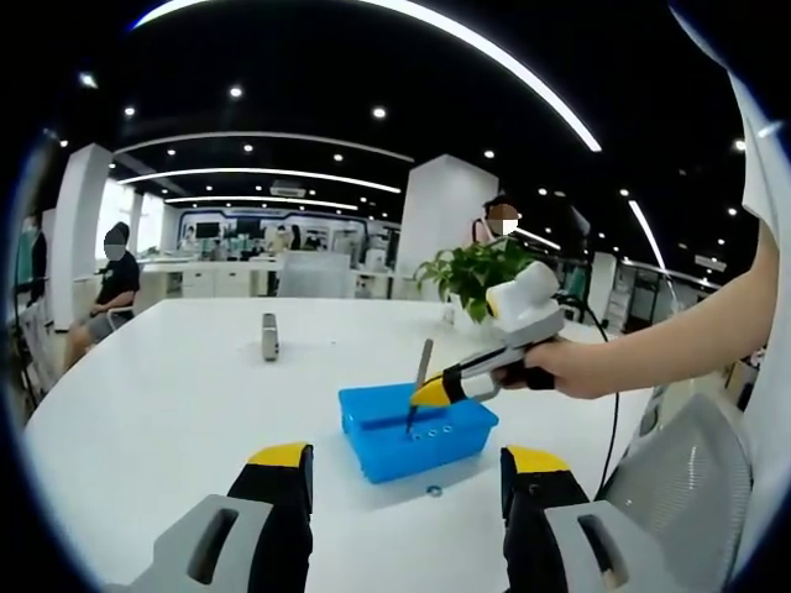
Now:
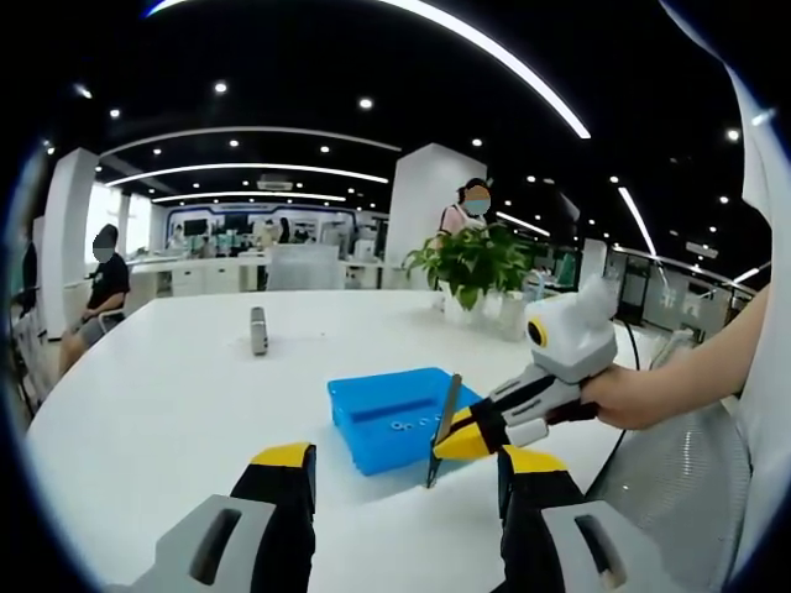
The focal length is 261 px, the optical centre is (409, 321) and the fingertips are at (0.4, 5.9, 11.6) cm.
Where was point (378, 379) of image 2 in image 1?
[389, 389]
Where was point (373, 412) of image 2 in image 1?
[383, 421]
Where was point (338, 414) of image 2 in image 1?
[347, 422]
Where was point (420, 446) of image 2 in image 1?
[428, 455]
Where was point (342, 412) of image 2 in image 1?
[353, 420]
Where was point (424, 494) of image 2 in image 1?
[432, 502]
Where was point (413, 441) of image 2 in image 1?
[421, 451]
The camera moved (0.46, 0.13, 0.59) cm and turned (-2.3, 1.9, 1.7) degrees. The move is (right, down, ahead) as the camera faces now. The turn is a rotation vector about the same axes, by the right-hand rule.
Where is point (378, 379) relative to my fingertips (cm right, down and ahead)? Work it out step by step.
In image 1: (389, 389)
Lens distortion: small
With the camera's turn undone = (389, 389) rotated by (2.3, -1.9, -1.7) degrees = (382, 379)
Shift in x = 382 - 378 = 4 px, too small to triangulate
Estimated depth ≈ 33.2 cm
Right of the camera ≈ -4.0 cm
Down from the camera ≈ 7.6 cm
Offset = (right, down, depth) - fingertips = (-4.0, 7.6, 33.2) - (0.4, 5.9, 11.6) = (-4.4, 1.7, 21.6) cm
Is that point where the fingertips would close? no
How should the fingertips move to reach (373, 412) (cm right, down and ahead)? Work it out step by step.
In image 1: (383, 421)
Lens distortion: small
With the camera's turn undone = (383, 421) rotated by (2.3, -1.9, -1.7) degrees = (377, 410)
Shift in x = 377 - 373 = 4 px, too small to triangulate
Estimated depth ≈ 33.1 cm
Right of the camera ≈ -4.8 cm
Down from the camera ≈ 12.1 cm
Offset = (right, down, depth) - fingertips = (-4.8, 12.1, 33.1) - (0.4, 5.9, 11.6) = (-5.2, 6.2, 21.5) cm
Is that point where the fingertips would close? no
